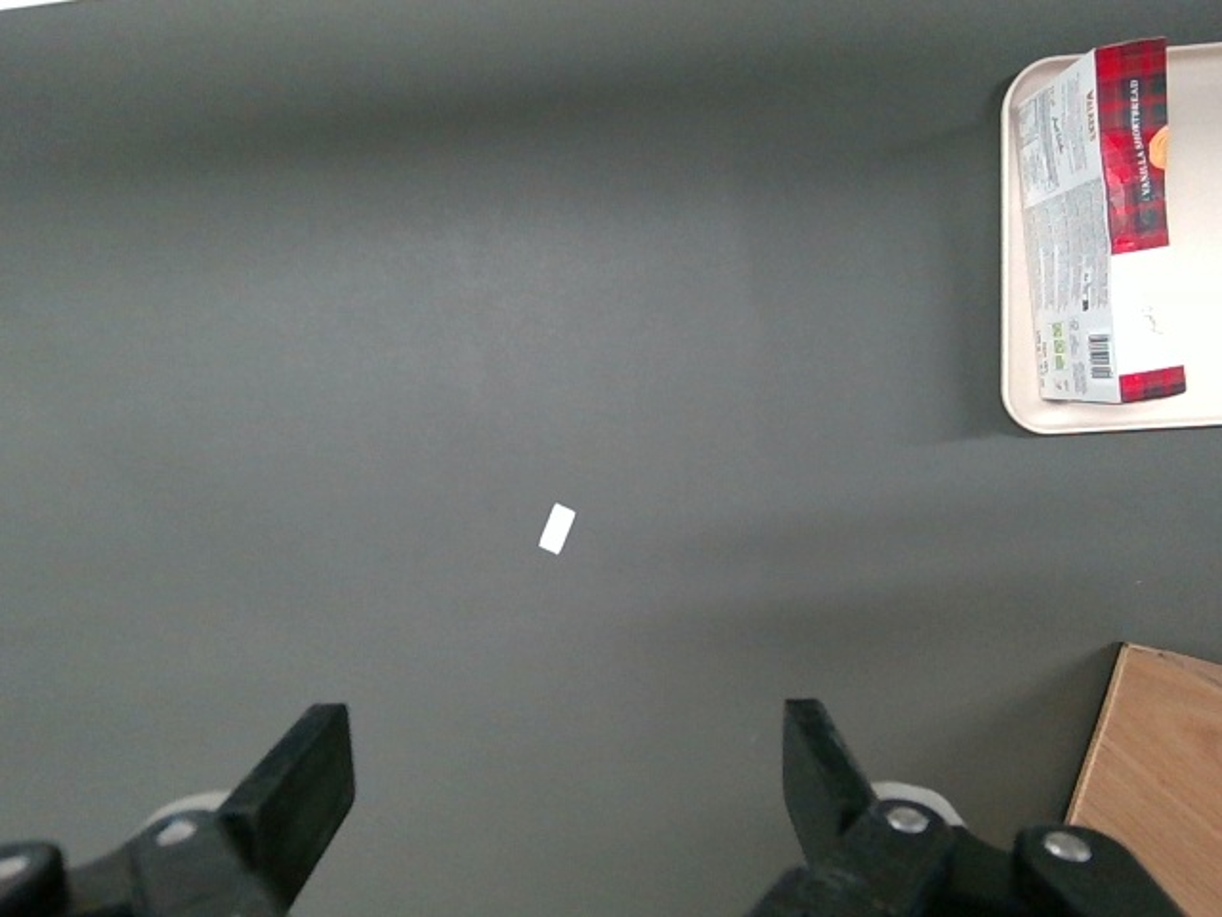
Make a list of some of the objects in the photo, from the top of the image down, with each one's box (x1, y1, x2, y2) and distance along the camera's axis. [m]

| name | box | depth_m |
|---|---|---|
| red plaid food box | [1016, 38, 1186, 403] | 0.435 |
| small white paper piece | [538, 504, 575, 554] | 0.569 |

